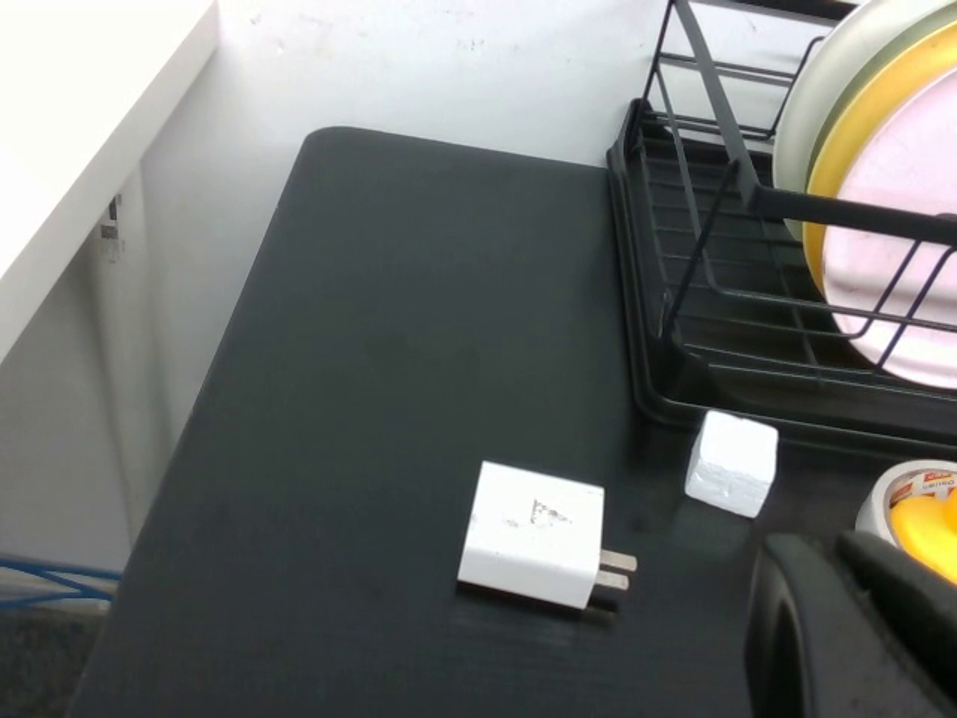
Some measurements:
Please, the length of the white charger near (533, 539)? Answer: Best guess, 0.072 metres.
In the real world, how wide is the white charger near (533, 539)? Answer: Looks like 0.050 metres.
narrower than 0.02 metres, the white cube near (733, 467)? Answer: nope
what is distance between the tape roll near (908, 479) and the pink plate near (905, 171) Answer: The distance is about 0.155 metres.
